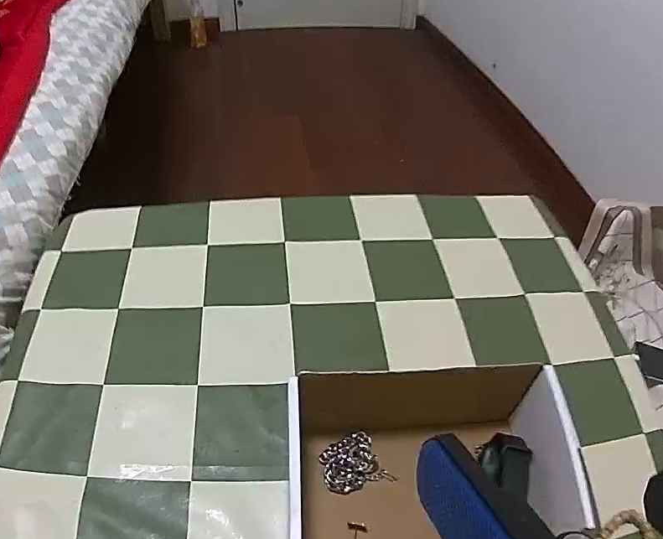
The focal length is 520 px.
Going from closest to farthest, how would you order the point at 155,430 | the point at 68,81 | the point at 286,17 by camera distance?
the point at 155,430 → the point at 68,81 → the point at 286,17

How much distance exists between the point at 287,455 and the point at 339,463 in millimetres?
37

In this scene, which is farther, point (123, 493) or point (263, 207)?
point (263, 207)

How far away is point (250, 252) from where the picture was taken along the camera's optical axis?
0.49m

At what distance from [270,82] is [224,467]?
5.430 ft

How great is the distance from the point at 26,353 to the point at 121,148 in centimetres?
118.1

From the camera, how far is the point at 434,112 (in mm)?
1694

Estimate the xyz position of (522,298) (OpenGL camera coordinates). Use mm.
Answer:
(186, -26, -473)

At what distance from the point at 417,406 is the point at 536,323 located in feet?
0.57

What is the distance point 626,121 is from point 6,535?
4.477 ft

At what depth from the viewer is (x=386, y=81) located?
1837 mm

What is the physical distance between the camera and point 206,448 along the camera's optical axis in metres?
0.34

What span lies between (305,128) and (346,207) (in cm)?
106.4

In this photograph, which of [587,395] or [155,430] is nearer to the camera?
[155,430]

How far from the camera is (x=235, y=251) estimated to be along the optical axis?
1.589 ft

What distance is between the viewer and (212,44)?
204.9 cm

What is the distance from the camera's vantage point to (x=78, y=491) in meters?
0.30

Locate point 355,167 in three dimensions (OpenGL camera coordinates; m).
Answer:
(0.073, 0.280, -1.410)

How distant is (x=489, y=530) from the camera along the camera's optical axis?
3.21 inches

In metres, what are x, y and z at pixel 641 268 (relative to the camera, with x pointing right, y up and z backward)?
(0.627, 0.007, -0.891)

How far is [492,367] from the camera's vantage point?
32.7 centimetres

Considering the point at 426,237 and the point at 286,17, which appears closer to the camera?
the point at 426,237

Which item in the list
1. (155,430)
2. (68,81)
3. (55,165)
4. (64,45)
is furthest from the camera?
(64,45)
